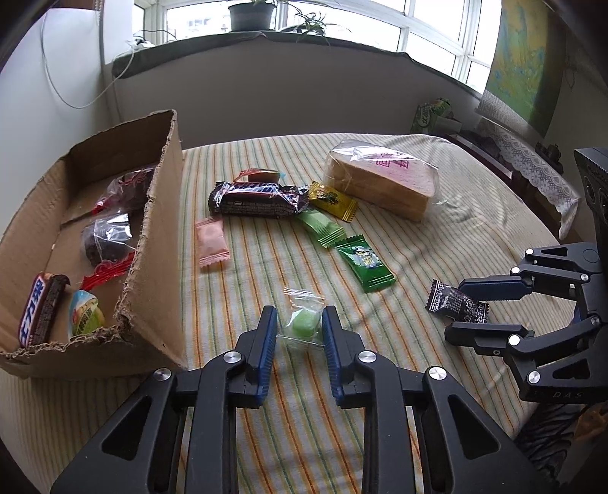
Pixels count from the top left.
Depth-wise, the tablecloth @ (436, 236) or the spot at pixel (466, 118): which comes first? The tablecloth @ (436, 236).
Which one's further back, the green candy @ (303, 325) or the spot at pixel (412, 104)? The spot at pixel (412, 104).
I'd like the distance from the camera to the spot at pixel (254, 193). Roughly 17.2 centimeters.
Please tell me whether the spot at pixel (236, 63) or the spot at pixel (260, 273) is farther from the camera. The spot at pixel (236, 63).
